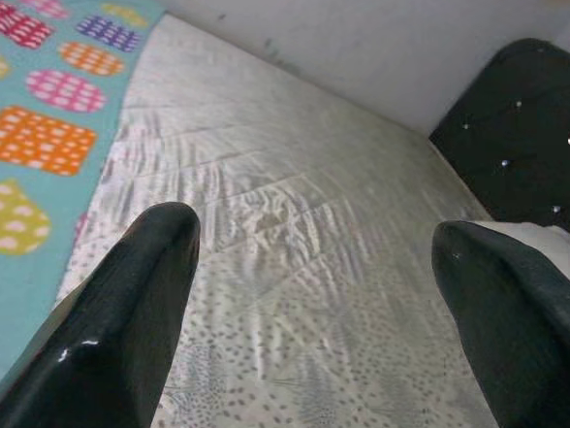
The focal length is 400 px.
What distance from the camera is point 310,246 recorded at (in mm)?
744

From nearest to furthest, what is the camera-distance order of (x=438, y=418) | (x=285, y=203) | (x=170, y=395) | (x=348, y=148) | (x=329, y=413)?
1. (x=170, y=395)
2. (x=329, y=413)
3. (x=438, y=418)
4. (x=285, y=203)
5. (x=348, y=148)

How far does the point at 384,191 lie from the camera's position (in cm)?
110.3

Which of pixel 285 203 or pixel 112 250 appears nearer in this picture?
pixel 112 250

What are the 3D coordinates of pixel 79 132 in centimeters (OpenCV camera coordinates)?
(-34.5, -13.7, 67.1)

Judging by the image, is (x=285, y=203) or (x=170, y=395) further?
(x=285, y=203)

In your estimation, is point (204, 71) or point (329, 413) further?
point (204, 71)

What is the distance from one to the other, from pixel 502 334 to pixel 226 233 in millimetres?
603

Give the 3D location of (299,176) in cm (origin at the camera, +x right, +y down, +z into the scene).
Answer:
(3.4, -8.8, 92.4)

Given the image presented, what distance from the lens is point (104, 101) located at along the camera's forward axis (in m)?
0.771

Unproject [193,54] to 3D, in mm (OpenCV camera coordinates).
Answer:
(-268, -466, 1158)

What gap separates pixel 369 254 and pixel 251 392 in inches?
16.86

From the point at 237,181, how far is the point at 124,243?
0.713m

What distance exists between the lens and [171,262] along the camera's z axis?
0.264 feet

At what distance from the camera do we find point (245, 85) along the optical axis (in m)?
1.177

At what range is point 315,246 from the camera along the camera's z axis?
751 mm

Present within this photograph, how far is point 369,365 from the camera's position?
0.596 metres

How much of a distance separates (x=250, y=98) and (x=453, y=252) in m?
1.097

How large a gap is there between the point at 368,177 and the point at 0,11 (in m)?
0.932

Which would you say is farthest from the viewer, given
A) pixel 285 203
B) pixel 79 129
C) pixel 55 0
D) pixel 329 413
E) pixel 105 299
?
pixel 55 0

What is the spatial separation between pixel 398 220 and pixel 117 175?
2.229ft

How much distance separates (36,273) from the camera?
0.456 metres

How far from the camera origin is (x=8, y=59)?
72.2 cm
